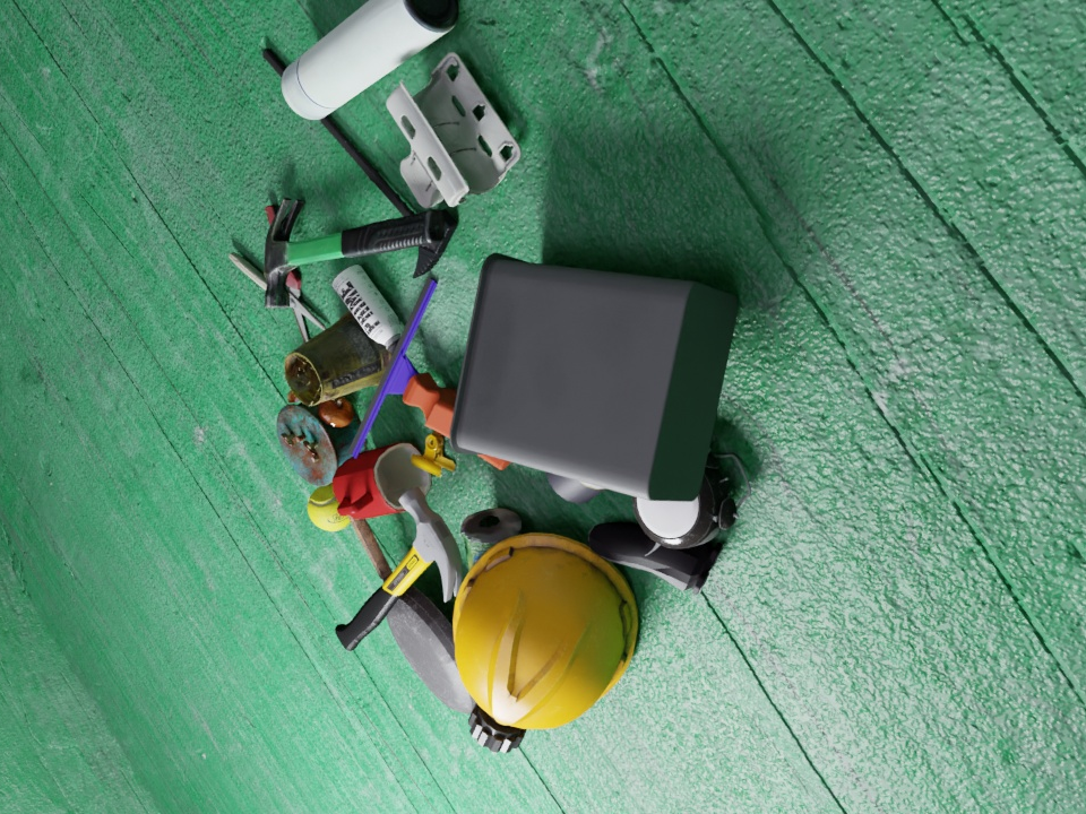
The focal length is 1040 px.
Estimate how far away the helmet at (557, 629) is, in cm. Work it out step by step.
Edge pixels: (516, 534), (514, 747)
Physical size parallel to the image plane ≈ 23.0 cm
Apparent size = √((516 - 514)² + (747 - 534)²) = 213 px
Distance = focal length · physical size / apparent size = 1040 · 23.0 / 213 = 112.3 cm
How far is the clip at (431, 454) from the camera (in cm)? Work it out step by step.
Edge pixels: (424, 445), (455, 469)
Physical size parallel to the image plane ≈ 4.7 cm
Apparent size = √((455 - 424)² + (469 - 445)²) = 39 px
Distance = focal length · physical size / apparent size = 1040 · 4.7 / 39 = 125.3 cm
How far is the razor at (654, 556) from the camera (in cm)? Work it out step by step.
Edge pixels: (588, 536), (712, 567)
Physical size parallel to the image plane ≈ 12.9 cm
Apparent size = √((712 - 588)² + (567 - 536)²) = 128 px
Distance = focal length · physical size / apparent size = 1040 · 12.9 / 128 = 104.8 cm
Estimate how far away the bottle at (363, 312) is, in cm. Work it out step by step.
Edge pixels: (340, 271), (395, 346)
Physical size parallel to the image plane ≈ 10.8 cm
Apparent size = √((395 - 340)² + (346 - 271)²) = 93 px
Distance = focal length · physical size / apparent size = 1040 · 10.8 / 93 = 120.8 cm
